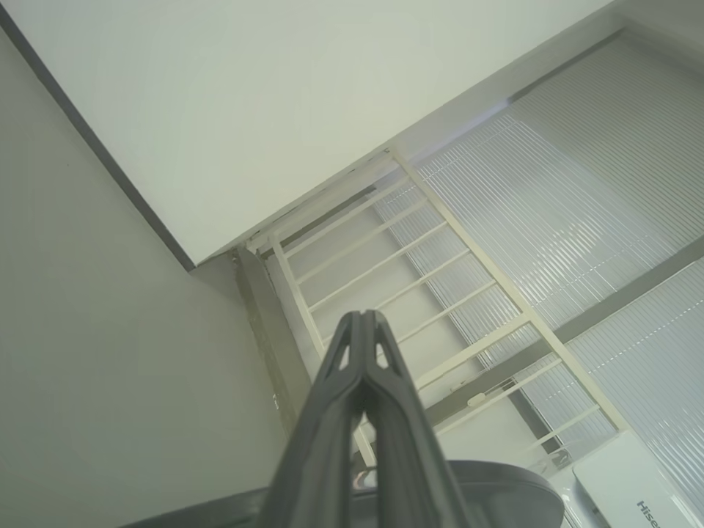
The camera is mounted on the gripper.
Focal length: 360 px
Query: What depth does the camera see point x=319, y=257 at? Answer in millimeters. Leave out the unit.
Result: 1830
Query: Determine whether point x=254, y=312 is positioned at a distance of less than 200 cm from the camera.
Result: yes
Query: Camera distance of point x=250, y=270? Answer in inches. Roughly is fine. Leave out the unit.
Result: 72
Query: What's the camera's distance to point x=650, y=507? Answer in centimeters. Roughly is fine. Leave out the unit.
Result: 37
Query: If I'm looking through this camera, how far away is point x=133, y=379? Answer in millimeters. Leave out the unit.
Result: 907
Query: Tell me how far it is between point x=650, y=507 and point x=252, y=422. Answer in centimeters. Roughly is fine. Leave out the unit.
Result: 113
